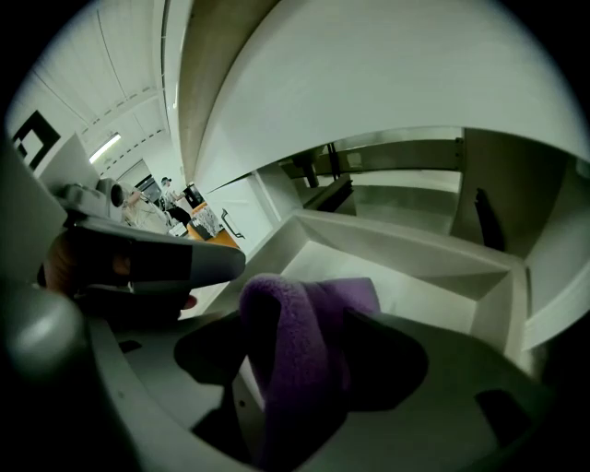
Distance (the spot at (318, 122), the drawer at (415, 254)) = 4.8 in
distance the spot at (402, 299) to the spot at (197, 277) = 6.6 in
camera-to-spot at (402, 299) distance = 4.3 in
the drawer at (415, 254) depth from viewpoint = 3.8 in
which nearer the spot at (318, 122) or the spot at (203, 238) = the spot at (318, 122)
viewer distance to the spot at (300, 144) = 3.2 in
